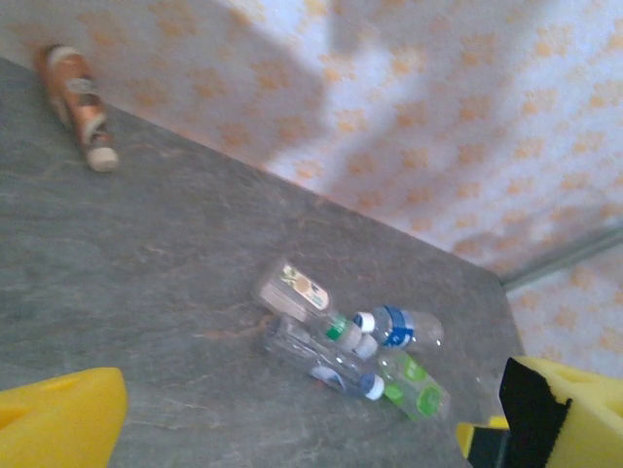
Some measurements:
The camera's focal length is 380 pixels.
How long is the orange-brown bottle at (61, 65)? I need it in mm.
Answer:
170 millimetres
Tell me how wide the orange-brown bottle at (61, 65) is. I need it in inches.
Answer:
2.1 inches
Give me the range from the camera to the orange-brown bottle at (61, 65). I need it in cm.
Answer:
47.6 centimetres
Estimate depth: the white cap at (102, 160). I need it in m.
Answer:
0.481 metres
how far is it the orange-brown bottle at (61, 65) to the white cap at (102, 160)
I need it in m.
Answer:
0.128 metres
